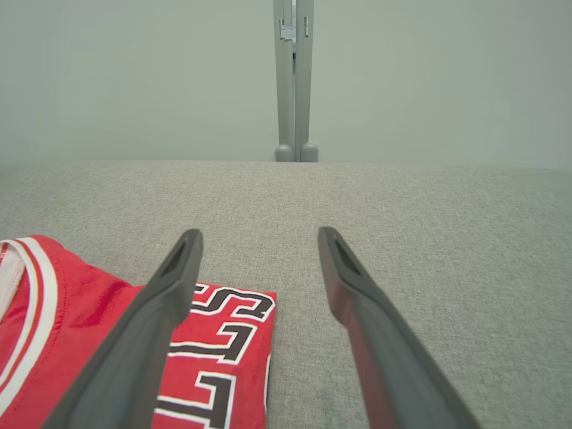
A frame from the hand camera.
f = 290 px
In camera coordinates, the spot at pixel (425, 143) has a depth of 26.9 inches.
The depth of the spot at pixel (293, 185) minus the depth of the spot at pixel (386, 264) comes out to 3.9 inches.
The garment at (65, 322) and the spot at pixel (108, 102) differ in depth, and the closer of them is the garment at (65, 322).
